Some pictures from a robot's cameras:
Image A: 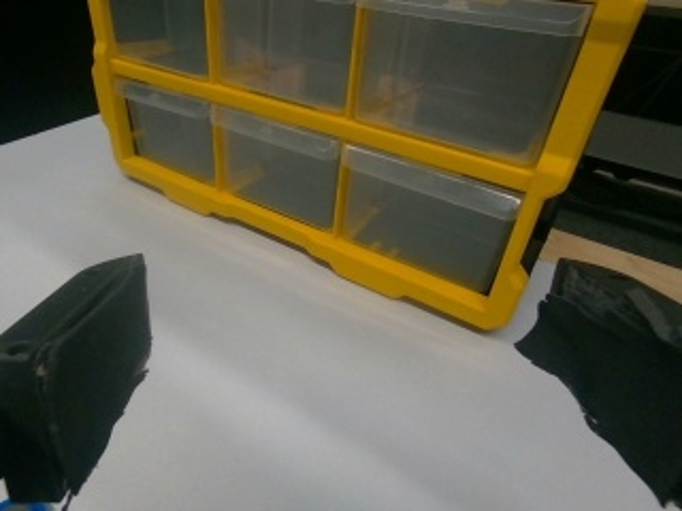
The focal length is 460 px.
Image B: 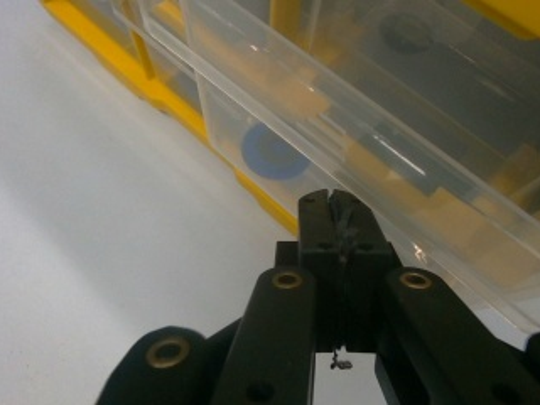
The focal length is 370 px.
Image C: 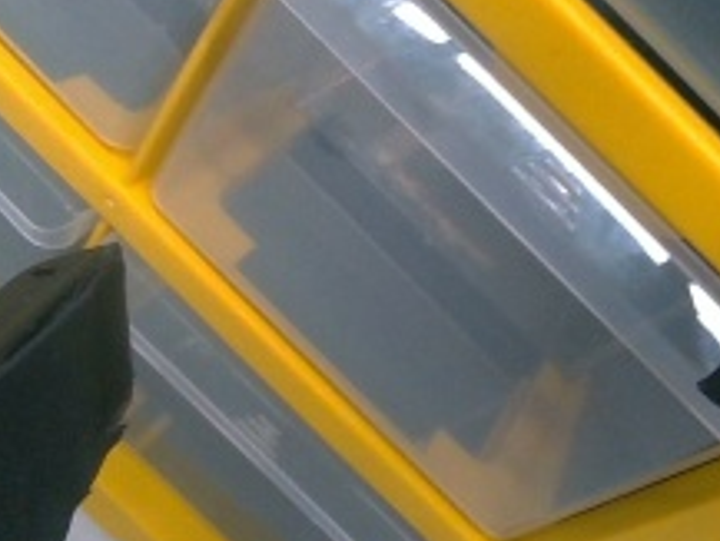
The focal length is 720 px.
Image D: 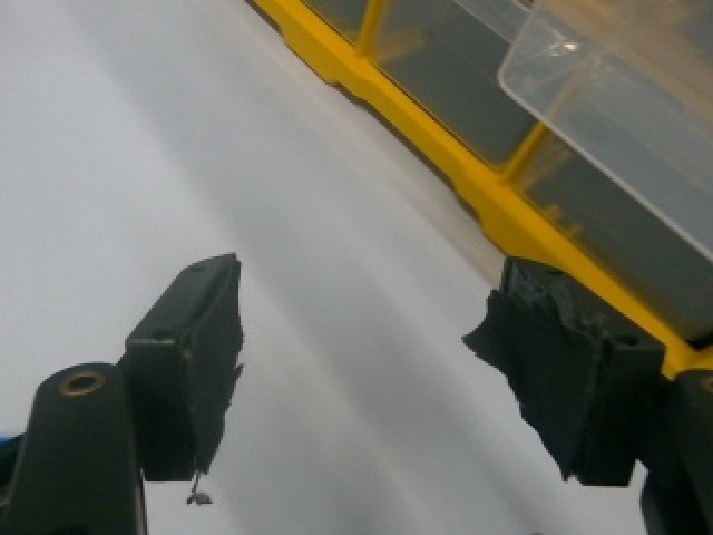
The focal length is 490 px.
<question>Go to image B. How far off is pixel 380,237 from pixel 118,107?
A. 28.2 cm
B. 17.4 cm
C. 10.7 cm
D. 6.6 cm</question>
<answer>A</answer>
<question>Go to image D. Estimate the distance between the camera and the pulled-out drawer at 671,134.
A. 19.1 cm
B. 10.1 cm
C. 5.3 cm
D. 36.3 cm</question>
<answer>A</answer>
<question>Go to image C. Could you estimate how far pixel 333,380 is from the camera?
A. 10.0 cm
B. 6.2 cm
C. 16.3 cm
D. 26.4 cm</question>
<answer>C</answer>
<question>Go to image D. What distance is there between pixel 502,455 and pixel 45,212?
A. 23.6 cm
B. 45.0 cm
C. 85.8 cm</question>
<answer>A</answer>
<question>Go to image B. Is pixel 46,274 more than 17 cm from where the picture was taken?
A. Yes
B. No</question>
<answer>A</answer>
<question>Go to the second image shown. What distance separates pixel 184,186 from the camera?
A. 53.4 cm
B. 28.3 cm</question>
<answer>B</answer>
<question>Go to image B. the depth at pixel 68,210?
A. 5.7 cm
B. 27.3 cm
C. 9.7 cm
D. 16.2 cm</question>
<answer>B</answer>
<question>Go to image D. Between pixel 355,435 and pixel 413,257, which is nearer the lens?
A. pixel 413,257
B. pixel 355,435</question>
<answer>B</answer>
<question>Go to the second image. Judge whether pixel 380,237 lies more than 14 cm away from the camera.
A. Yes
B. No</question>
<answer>B</answer>
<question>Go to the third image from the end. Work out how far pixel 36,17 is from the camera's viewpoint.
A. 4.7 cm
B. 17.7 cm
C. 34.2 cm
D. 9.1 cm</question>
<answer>C</answer>
